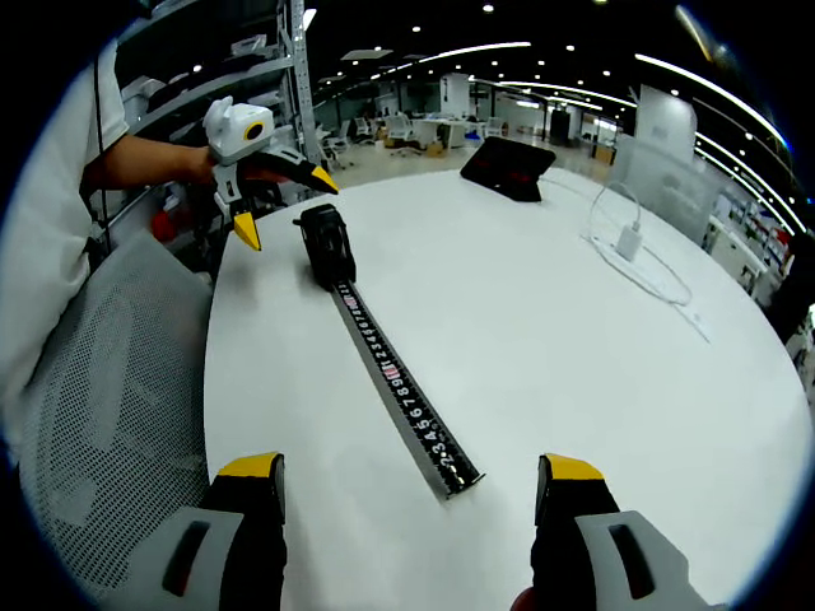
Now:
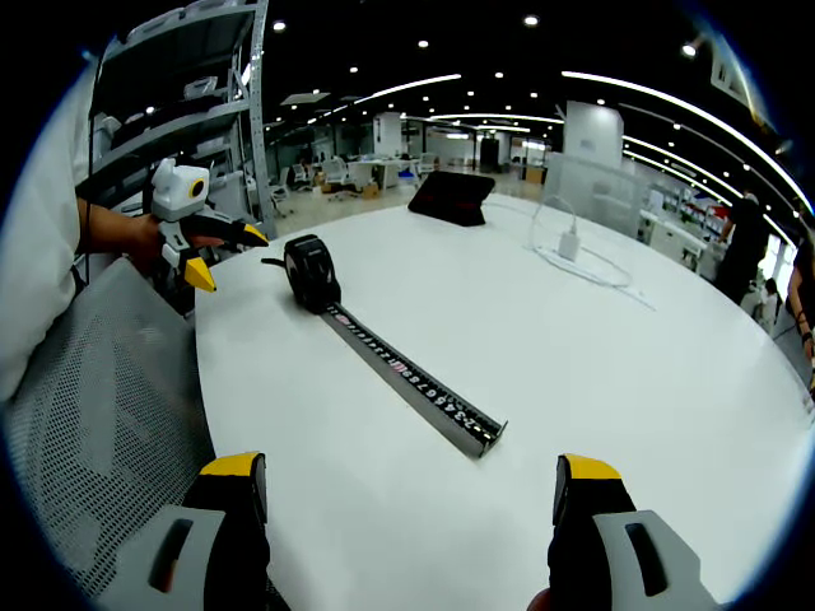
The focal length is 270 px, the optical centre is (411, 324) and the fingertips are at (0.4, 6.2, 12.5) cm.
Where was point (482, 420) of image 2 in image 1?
[461, 460]
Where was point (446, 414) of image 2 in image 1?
[423, 443]
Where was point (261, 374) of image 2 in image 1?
[260, 355]
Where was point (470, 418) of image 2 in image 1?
[449, 454]
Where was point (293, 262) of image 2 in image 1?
[306, 234]
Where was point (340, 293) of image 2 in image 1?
[354, 270]
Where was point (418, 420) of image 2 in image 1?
[395, 439]
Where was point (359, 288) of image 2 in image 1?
[380, 265]
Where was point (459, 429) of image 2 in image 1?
[431, 465]
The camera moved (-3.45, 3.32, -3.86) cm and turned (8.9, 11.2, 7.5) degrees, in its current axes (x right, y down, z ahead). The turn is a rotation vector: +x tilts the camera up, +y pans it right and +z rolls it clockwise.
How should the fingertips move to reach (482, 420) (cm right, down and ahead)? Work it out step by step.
Match in image 1: (461, 460)
Lens distortion: small
With the camera's turn undone = (461, 460) rotated by (-8.9, -11.2, -7.5) degrees = (431, 508)
Disparity in y = 508 − 420 = 88 px
Pixels from centre = 508 − 324 = 184 px
Depth = (focal length × move down − pixels from centre × move ahead) ÷ disparity = (270 × 3.32 − 184 × (-3.86)) ÷ 88 = (896.4 − (-710.24)) ÷ 88 = 1606.64 ÷ 88 = 18.3 cm
Right of the camera ≈ 5.1 cm
Down from the camera ≈ 7.0 cm
Offset = (right, down, depth) − fingertips = (5.1, 7.0, 18.3) − (0.4, 6.2, 12.5) = (4.7, 0.8, 5.8) cm
Would the fingertips close on that exact spot? no
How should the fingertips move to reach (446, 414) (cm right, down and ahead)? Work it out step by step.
Match in image 1: (423, 443)
Lens distortion: small
With the camera's turn undone = (423, 443) rotated by (-8.9, -11.2, -7.5) degrees = (389, 499)
Disparity in y = 499 − 414 = 85 px
Pixels from centre = 499 − 324 = 175 px
Depth = (focal length × move down − pixels from centre × move ahead) ÷ disparity = (270 × 3.32 − 175 × (-3.86)) ÷ 85 = (896.4 − (-675.5)) ÷ 85 = 1571.9 ÷ 85 = 18.5 cm
Right of the camera ≈ 2.5 cm
Down from the camera ≈ 6.5 cm
Offset = (right, down, depth) − fingertips = (2.5, 6.5, 18.5) − (0.4, 6.2, 12.5) = (2.1, 0.3, 6.0) cm
Would the fingertips close on that exact spot? no
